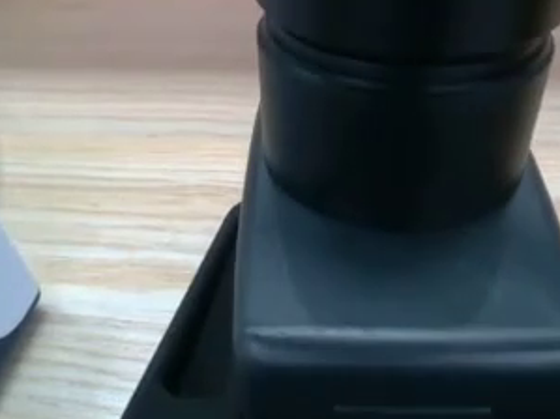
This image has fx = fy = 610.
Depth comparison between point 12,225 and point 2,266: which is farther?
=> From the camera's viewpoint, the farther of point 12,225 and point 2,266 is point 12,225.
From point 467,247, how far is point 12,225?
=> The actual distance between point 467,247 and point 12,225 is close to 8.8 in.
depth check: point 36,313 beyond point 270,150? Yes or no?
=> Yes.
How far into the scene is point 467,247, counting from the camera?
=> The estimated depth of point 467,247 from the camera is 2.7 in.
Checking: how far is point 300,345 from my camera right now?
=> Point 300,345 sits 2.4 in from the camera.
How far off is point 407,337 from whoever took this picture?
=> In camera coordinates, point 407,337 has a depth of 2.4 in.
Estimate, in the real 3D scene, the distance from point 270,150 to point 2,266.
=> The direct distance between point 270,150 and point 2,266 works out to 5.5 in.
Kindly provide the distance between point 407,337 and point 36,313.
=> The straight-line distance between point 407,337 and point 36,313 is 7.1 in.
